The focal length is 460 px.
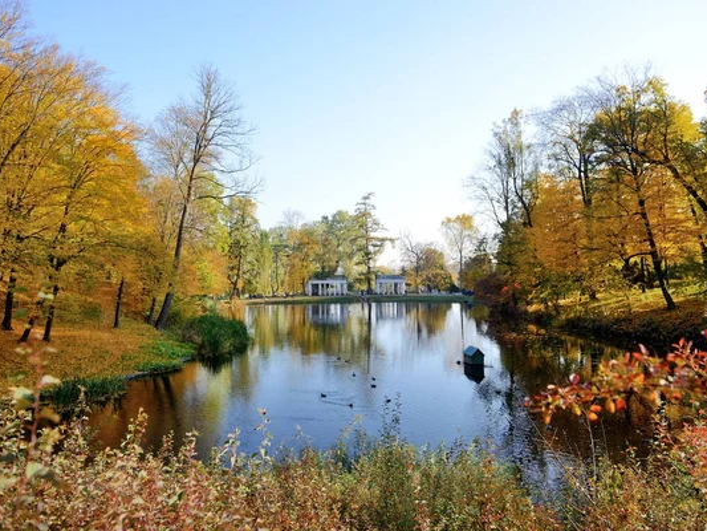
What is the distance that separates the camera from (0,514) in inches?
99.8

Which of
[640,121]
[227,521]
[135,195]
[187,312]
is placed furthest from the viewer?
[187,312]

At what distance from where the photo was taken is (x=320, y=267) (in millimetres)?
72462

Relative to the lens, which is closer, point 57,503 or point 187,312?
point 57,503

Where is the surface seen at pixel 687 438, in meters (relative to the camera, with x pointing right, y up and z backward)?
(3.04, -1.58, -4.18)

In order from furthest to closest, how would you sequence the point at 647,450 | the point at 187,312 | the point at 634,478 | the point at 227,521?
the point at 187,312, the point at 647,450, the point at 634,478, the point at 227,521

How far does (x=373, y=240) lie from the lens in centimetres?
6237

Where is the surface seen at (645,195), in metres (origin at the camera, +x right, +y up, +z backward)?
(11.71, 2.79, -18.40)

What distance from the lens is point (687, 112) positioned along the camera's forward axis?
21024 millimetres

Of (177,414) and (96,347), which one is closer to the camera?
(177,414)

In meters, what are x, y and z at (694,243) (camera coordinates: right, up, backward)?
(13.59, 0.87, -18.31)

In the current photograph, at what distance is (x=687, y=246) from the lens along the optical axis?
60.4 ft

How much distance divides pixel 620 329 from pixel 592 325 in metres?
2.11

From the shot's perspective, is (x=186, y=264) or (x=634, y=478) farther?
(x=186, y=264)

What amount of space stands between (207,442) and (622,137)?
66.4 feet

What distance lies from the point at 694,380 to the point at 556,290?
2388 centimetres

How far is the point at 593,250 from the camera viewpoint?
790 inches

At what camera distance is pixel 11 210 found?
10914 mm

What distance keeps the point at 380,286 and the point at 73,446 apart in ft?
231

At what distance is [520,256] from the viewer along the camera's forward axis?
2646cm

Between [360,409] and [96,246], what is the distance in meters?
9.38

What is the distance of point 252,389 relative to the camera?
13173 millimetres

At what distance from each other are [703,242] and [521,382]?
10276mm
